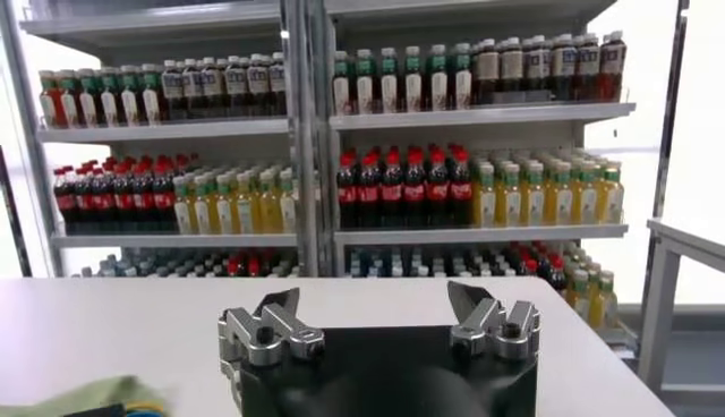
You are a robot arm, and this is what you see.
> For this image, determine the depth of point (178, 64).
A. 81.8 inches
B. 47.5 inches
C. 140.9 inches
B
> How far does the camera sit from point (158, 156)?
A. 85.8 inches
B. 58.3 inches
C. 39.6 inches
B
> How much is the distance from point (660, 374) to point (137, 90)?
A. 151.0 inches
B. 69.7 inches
B
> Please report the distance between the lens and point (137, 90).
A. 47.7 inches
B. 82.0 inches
A
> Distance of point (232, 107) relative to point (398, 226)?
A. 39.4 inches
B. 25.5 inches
B
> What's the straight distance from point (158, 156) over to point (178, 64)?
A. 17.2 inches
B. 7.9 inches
A
